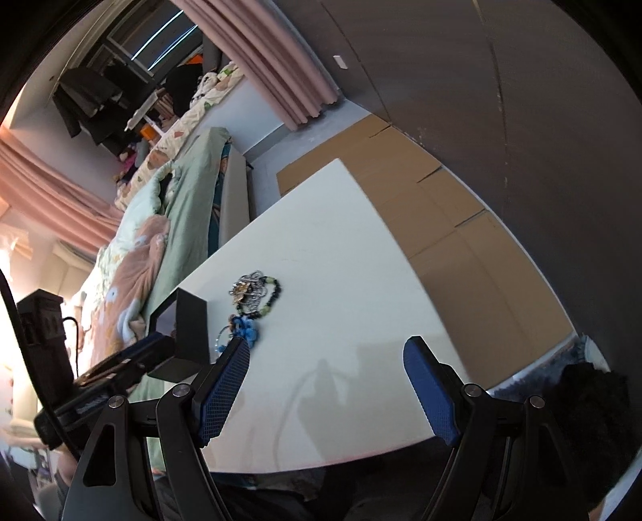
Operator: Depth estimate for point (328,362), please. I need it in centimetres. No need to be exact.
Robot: 21 centimetres
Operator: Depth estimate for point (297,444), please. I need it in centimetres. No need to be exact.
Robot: 19 centimetres
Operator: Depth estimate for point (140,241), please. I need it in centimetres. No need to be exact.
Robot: 63 centimetres
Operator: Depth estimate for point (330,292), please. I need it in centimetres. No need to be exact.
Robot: 24 centimetres
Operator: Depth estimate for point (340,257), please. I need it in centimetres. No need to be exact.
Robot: 26 centimetres
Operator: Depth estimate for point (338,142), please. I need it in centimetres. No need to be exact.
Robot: 116 centimetres
